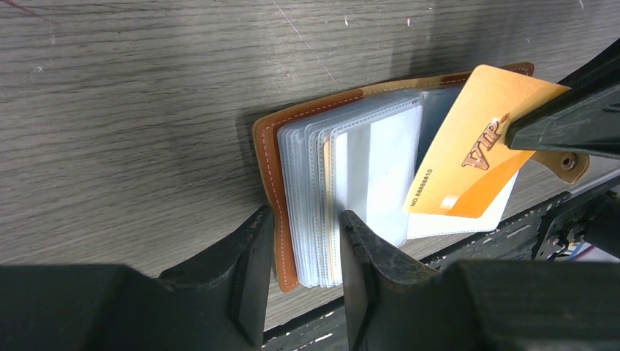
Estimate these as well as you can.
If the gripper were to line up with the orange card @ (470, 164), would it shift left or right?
Right.
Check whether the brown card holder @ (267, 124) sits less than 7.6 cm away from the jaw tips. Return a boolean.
True
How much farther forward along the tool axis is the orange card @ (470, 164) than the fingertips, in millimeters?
Approximately 25 mm.
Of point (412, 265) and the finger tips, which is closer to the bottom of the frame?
Point (412, 265).
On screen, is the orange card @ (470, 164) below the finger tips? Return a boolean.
False.
